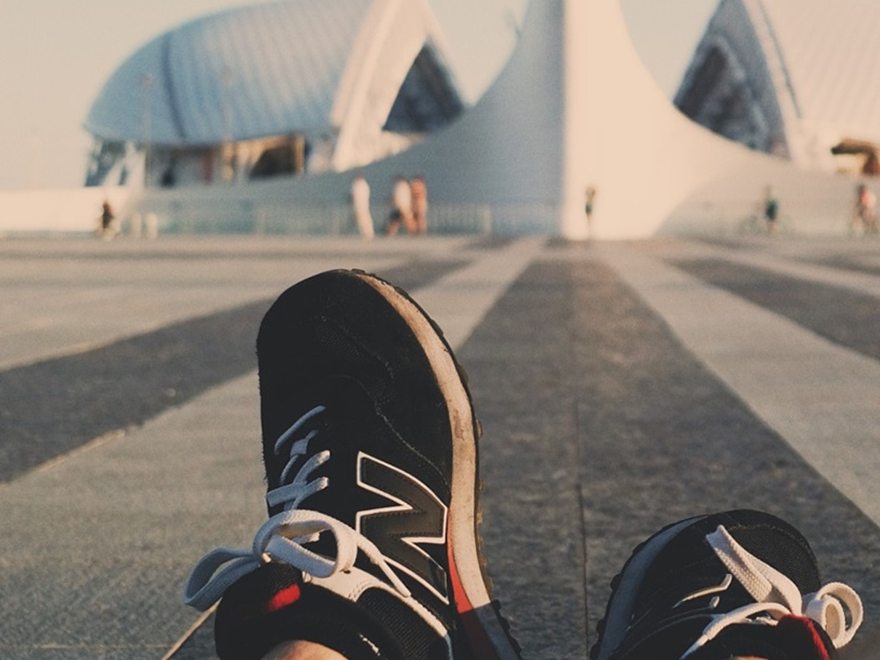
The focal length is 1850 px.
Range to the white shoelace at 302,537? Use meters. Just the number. 0.854
